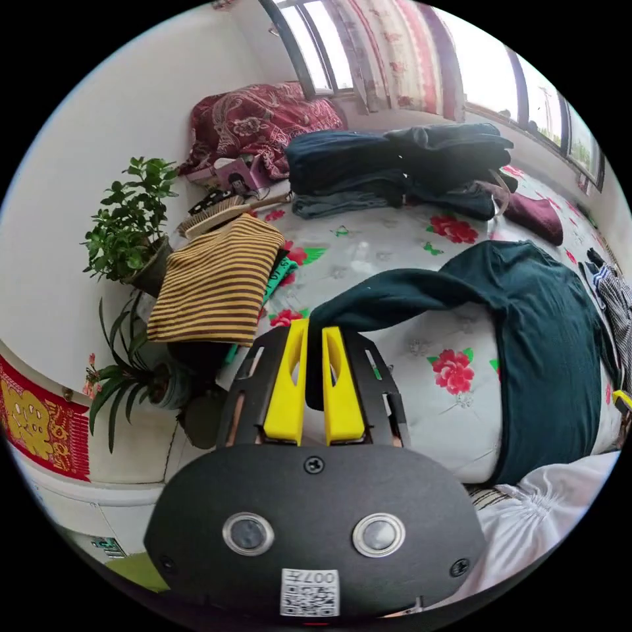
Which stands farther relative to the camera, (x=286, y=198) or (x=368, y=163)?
(x=286, y=198)

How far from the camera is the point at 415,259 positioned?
0.422 m

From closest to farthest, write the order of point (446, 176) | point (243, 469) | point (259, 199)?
point (243, 469) → point (446, 176) → point (259, 199)

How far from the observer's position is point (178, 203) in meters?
0.708

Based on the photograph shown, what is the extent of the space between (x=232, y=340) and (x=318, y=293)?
224mm

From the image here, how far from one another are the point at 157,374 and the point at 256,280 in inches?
43.19

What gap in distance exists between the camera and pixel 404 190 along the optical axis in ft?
1.620

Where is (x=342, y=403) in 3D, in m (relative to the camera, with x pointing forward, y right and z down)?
(0.071, 0.010, 0.034)

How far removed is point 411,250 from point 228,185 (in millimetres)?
935

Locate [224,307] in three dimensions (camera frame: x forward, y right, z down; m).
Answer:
(0.360, -0.197, -0.029)

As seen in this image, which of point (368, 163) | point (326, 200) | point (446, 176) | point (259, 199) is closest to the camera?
point (446, 176)

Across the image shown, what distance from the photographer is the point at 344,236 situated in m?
0.511

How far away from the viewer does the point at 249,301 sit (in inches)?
14.58

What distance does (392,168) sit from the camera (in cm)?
44.9

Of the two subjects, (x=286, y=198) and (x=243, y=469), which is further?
(x=286, y=198)

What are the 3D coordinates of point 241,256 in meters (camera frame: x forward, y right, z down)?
(0.380, -0.170, -0.144)

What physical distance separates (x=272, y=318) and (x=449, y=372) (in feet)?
1.347

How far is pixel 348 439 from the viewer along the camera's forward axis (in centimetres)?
6.1

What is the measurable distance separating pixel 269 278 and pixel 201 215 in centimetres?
62.0

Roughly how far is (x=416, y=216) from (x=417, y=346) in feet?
1.418

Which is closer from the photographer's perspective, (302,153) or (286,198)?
(302,153)

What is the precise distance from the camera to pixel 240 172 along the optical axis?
0.680 meters

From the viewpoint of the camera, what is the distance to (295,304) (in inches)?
17.65
